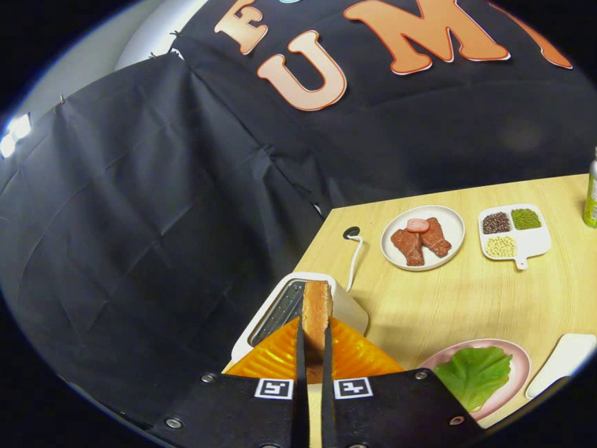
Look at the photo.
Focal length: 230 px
Input: Tell me how far into the scene the point at column 194, row 151 sits, measured from the camera. A rough figure will do.
Output: 833 mm
Input: Distance of the point at column 412, row 319 relative to the point at column 178, row 356? A rough figure will do.
Output: 846 mm
Input: Check whether the point at column 219, row 118 lies at a greater depth than the point at column 178, row 356.
Output: Yes
Input: how about the point at column 412, row 319, is it farther than 500 mm from the camera
Output: No
Input: Give the depth of the point at column 448, row 92 relative to the camera. A rough figure will do.
Output: 393 mm
